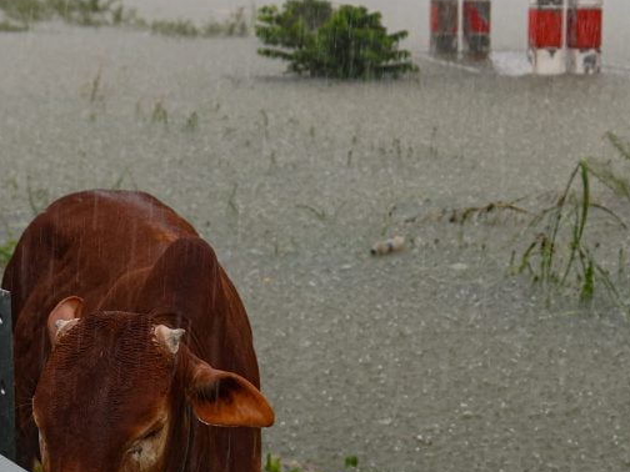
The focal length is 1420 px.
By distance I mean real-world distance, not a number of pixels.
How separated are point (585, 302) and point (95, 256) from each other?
324cm

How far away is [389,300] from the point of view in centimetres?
637

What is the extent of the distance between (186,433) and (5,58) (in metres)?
15.7

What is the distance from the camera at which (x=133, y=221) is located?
3.42 metres

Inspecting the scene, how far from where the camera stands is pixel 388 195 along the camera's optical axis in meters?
8.58

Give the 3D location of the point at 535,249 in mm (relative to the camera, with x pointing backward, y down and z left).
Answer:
(-7148, 68, -1114)

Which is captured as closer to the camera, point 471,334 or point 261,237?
point 471,334

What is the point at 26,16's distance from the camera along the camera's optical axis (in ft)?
79.5

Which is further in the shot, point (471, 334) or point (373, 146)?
point (373, 146)

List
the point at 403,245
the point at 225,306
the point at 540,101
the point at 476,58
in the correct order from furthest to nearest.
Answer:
the point at 476,58 > the point at 540,101 > the point at 403,245 > the point at 225,306

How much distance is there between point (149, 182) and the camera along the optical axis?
9158 mm

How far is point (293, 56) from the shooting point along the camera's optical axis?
15.2m

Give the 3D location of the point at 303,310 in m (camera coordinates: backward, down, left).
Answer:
(-6.26, 0.32, 0.05)

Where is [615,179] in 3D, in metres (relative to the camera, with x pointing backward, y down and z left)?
(-7.82, -0.32, -1.67)

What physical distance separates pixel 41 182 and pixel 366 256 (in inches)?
116

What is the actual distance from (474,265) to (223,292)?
400 centimetres

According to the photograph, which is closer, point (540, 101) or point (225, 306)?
point (225, 306)

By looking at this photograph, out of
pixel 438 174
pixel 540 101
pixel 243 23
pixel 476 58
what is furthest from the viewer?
pixel 243 23

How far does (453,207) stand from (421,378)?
3.00 meters

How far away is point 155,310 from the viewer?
284 centimetres

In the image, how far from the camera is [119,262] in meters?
3.33

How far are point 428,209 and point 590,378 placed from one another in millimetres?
3042

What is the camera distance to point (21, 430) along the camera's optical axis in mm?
3375
